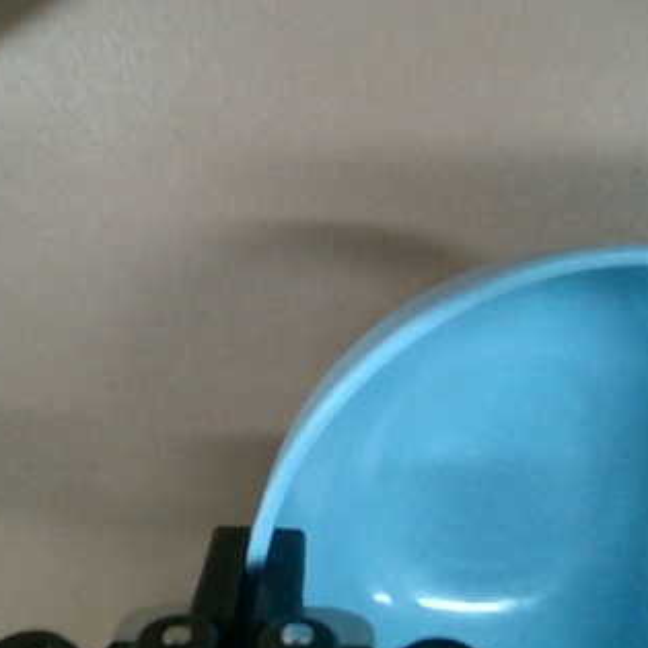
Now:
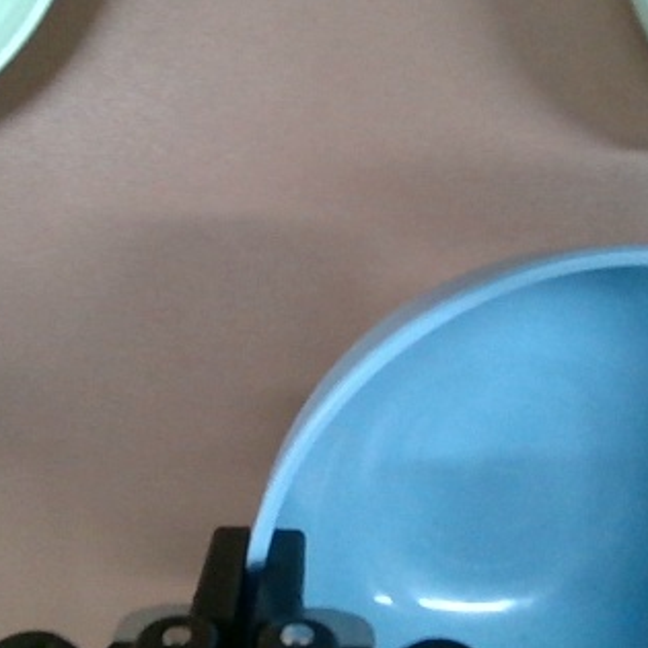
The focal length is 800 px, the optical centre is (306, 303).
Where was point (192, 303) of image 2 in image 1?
[250, 271]
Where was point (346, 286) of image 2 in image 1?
[449, 253]
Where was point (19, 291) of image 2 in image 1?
[27, 252]
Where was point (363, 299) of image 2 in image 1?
[469, 269]
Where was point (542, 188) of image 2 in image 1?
out of view
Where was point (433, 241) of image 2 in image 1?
[562, 196]
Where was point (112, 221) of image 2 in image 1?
[149, 163]
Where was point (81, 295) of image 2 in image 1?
[107, 259]
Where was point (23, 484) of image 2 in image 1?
[28, 500]
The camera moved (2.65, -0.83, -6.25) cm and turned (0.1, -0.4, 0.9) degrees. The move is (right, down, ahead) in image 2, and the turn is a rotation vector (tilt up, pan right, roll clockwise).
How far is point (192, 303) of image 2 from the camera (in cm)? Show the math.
In image 1: (250, 271)
Lens distortion: small
With the camera's turn undone = (250, 271) rotated by (-0.1, 0.4, -0.9) degrees = (255, 273)
Disparity in x = 255 - 192 = 63 px
Pixels from centre = 255 - 306 = -51 px
Depth = (focal length * move right - pixels from centre * move ahead) / disparity = (800 * 2.65 - (-51) * (-6.25)) / 63 = (2120 - 318.75) / 63 = 1801.25 / 63 = 28.6 cm
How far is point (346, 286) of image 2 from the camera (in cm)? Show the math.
In image 1: (449, 253)
Lens distortion: small
With the camera's turn undone = (449, 253) rotated by (-0.1, 0.4, -0.9) degrees = (454, 252)
Disparity in x = 454 - 346 = 108 px
Pixels from centre = 454 - 306 = 148 px
Depth = (focal length * move right - pixels from centre * move ahead) / disparity = (800 * 2.65 - 148 * (-6.25)) / 108 = (2120 - (-925)) / 108 = 3045 / 108 = 28.2 cm
